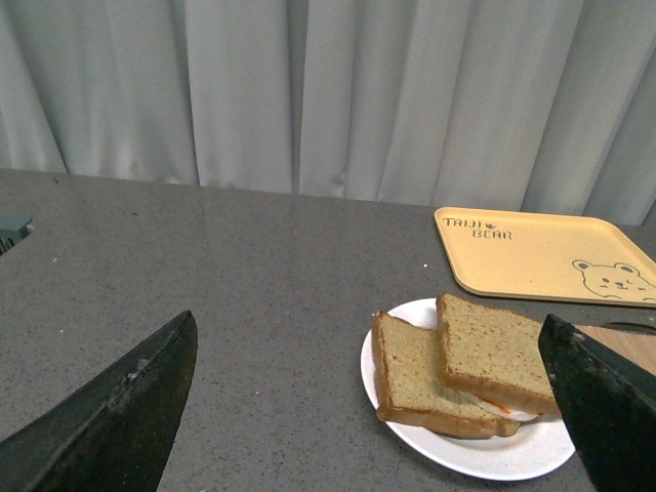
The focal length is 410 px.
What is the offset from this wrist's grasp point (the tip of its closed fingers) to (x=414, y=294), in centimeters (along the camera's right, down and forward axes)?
(10.1, 3.6, 42.4)

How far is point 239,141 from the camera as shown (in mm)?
694

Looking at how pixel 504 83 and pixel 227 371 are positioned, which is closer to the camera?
pixel 227 371

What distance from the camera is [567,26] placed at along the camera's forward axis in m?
0.553

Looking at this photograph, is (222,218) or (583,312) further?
(222,218)

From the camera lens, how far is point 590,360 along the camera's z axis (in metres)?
0.081

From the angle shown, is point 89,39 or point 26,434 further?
point 89,39

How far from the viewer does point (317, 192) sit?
0.733m

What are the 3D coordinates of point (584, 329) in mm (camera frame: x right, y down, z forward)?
(297, 89, 468)

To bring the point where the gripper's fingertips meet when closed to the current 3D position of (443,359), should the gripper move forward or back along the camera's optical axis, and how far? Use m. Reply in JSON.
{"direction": "forward", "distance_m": 0.248}

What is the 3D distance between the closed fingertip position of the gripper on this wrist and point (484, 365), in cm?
28.4

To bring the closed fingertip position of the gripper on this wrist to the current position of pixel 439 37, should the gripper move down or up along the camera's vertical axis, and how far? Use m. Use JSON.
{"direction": "up", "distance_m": 0.317}

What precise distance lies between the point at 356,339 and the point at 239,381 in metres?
0.133

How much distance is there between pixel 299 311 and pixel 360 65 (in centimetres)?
38.0

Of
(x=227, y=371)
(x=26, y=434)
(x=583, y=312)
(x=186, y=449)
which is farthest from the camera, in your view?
(x=583, y=312)

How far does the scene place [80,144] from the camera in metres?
0.740

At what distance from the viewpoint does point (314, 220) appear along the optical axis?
2.224 ft

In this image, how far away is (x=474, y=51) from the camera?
58.3 cm

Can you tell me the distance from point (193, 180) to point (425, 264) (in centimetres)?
45.5

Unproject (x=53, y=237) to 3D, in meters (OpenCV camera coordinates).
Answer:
(-0.398, -0.021, 0.590)

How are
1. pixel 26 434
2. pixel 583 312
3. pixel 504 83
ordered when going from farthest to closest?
pixel 504 83 > pixel 583 312 > pixel 26 434

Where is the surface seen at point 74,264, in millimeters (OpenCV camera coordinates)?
(-334, 17, 535)

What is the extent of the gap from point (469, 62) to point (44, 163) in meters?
0.758

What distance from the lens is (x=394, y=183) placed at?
703mm

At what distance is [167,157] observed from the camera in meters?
0.734

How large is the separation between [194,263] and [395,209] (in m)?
0.361

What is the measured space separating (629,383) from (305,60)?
1.997 feet
